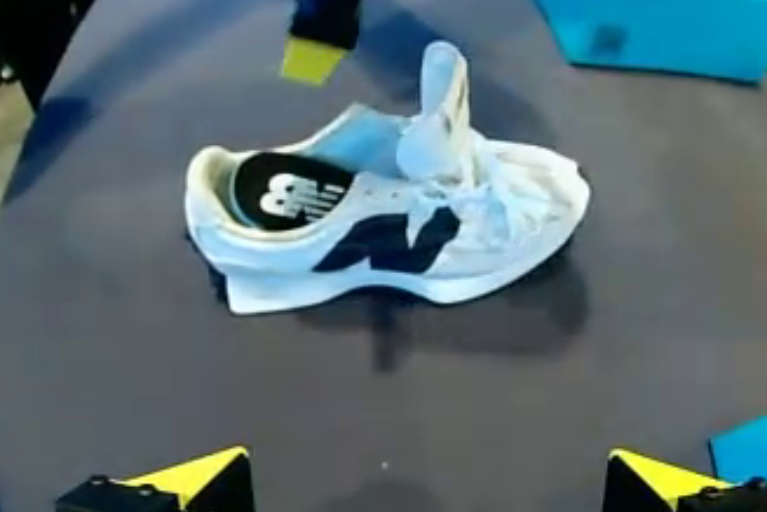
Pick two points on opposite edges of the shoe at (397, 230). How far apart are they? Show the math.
Real size ≈ 14.2 cm
Endpoints: (344, 114), (430, 299)
Size in the image = √((430 − 344)² + (299 − 114)²) = 204 px
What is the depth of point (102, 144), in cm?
41.8
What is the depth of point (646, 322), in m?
0.37
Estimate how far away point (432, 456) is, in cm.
31.5
